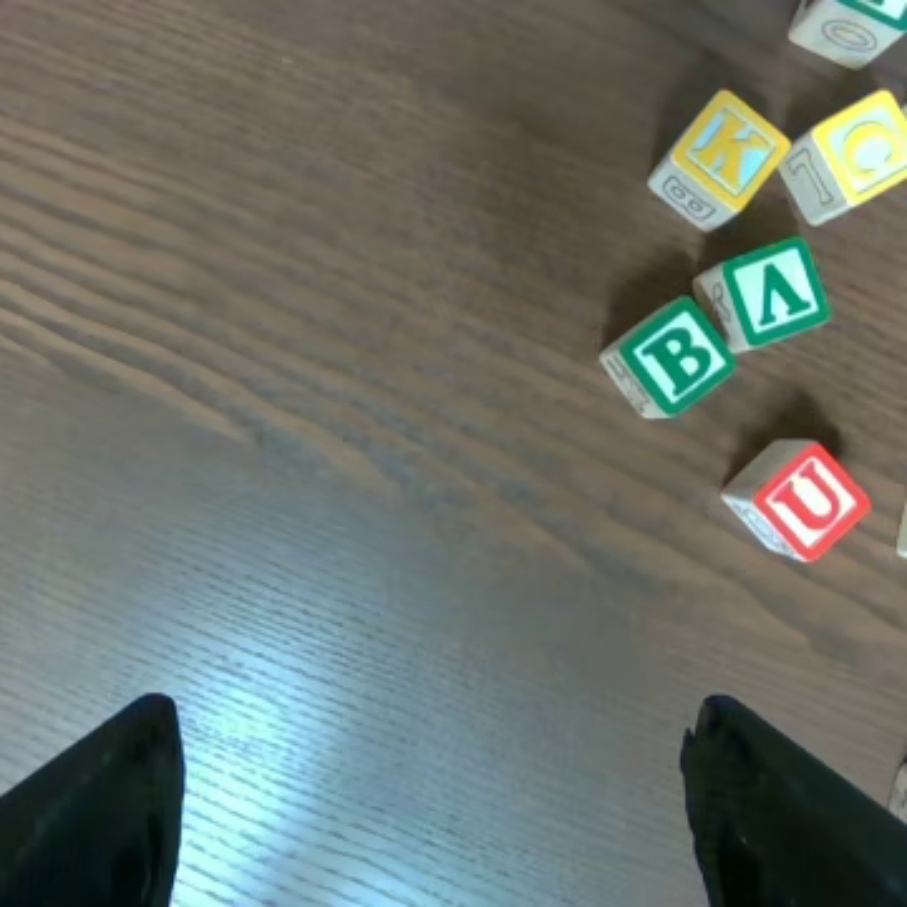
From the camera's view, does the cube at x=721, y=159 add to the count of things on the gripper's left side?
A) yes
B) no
B)
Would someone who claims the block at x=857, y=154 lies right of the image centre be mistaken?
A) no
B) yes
A)
